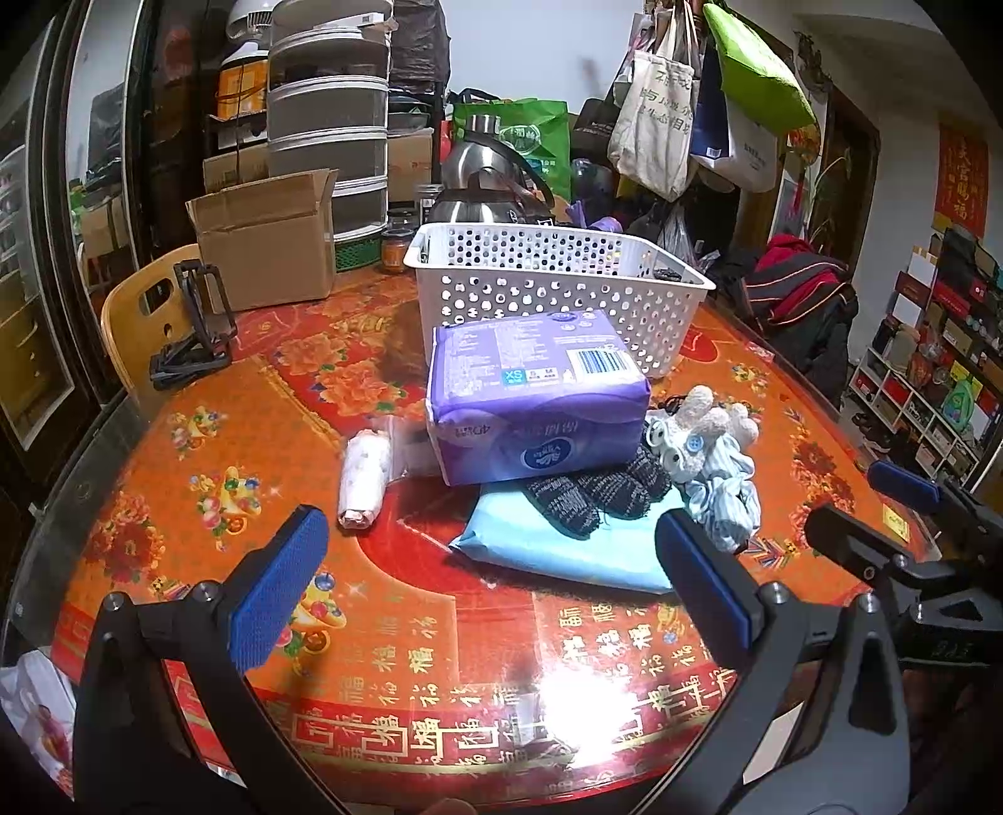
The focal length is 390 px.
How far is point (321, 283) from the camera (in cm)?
52.9
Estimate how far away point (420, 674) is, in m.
0.167
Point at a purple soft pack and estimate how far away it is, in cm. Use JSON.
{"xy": [541, 394], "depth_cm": 19.5}
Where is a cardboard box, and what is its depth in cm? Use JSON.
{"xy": [266, 233], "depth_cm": 45.3}
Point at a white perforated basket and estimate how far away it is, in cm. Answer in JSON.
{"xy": [475, 270], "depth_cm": 30.3}
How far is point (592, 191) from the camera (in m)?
1.159
